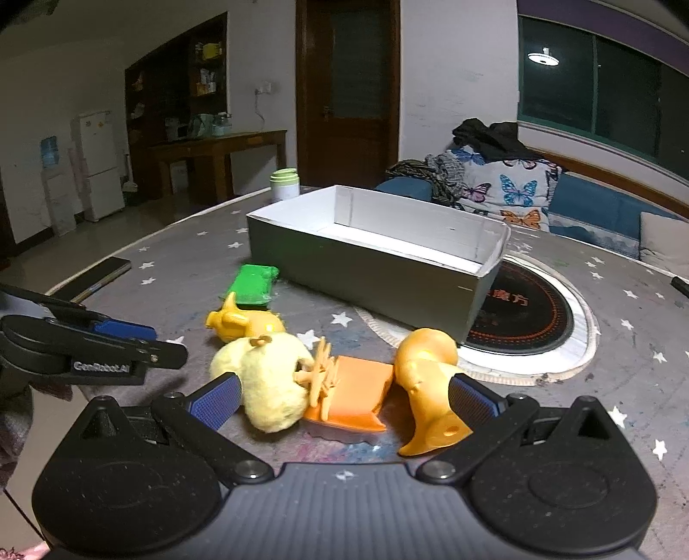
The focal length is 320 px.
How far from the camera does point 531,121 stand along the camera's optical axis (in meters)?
1.934

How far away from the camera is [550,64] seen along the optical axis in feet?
5.293

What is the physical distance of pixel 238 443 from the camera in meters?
0.193

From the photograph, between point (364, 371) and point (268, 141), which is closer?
point (364, 371)

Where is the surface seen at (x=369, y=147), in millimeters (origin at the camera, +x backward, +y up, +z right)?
(-2283, 1156, 196)

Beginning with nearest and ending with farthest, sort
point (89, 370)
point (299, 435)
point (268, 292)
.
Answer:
point (89, 370)
point (299, 435)
point (268, 292)

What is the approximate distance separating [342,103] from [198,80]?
1.774 meters

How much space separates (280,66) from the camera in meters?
2.102

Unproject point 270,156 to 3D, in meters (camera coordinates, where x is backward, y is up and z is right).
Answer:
(-2.554, 1.233, -0.639)

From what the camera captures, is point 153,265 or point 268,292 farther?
point 153,265

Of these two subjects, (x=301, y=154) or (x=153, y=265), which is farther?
(x=301, y=154)

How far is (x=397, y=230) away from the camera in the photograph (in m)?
0.471

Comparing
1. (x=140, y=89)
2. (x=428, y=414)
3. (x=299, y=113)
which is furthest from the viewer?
(x=140, y=89)

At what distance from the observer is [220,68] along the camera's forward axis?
7.913 feet

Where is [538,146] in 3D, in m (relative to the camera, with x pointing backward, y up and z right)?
(-1.860, 1.118, 1.442)

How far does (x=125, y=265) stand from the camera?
408 millimetres

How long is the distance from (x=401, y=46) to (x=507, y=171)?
1148mm

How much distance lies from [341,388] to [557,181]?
1.856m

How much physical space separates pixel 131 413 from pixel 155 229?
10.384 ft

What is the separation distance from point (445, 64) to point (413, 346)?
2.141m

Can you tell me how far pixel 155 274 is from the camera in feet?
1.318

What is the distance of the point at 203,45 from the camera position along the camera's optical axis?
7.566 ft

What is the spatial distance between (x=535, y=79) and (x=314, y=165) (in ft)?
6.632
